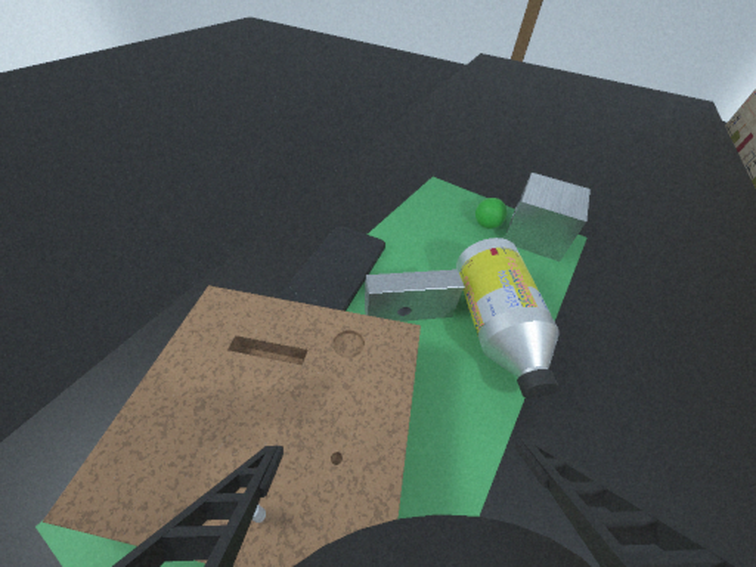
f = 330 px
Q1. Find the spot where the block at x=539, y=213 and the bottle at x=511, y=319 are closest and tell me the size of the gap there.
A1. 7.2 cm

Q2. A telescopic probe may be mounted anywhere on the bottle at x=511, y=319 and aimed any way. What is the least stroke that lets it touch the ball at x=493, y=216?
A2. 8.8 cm

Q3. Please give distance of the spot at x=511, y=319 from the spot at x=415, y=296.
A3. 9.1 cm

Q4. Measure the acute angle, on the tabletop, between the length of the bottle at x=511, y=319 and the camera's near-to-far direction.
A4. 9°

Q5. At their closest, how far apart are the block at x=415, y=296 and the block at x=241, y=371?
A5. 2.5 cm

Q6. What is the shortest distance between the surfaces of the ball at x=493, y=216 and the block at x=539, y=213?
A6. 0.9 cm

